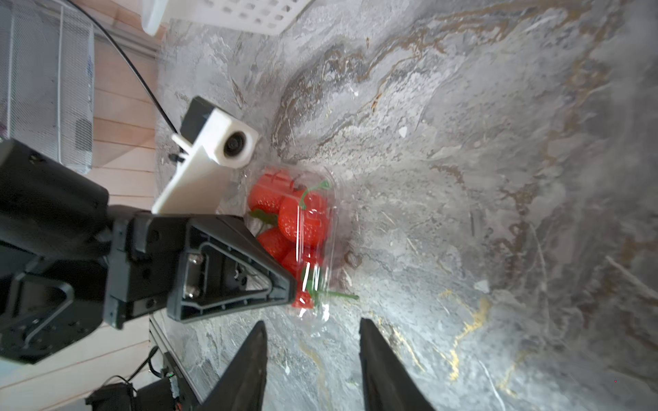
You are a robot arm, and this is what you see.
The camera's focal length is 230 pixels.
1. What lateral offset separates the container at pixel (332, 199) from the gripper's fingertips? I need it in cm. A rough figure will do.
Right 1 centimetre.
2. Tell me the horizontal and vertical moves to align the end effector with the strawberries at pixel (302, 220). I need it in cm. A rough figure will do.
Left 1 centimetre, then up 0 centimetres.
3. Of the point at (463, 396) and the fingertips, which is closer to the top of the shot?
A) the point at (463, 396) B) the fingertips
B) the fingertips
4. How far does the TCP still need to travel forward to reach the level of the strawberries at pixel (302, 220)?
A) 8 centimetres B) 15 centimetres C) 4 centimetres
A) 8 centimetres
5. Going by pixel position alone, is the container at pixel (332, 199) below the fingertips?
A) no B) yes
A) no
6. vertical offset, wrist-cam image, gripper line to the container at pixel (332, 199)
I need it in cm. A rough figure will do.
Up 1 centimetre.
